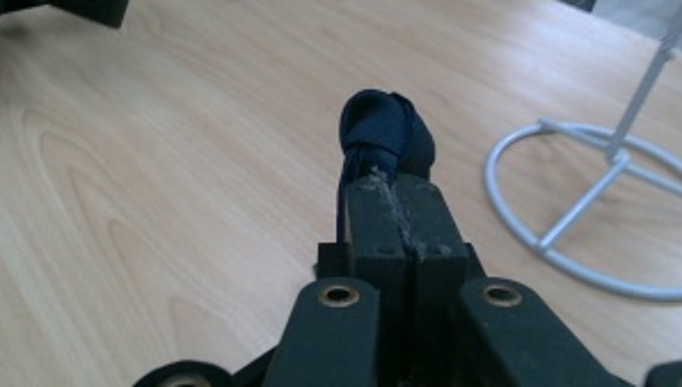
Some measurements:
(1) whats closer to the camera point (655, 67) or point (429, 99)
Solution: point (655, 67)
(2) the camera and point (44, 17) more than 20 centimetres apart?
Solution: yes
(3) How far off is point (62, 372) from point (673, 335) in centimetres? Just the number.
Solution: 25.1
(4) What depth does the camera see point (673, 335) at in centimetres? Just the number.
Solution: 21.4
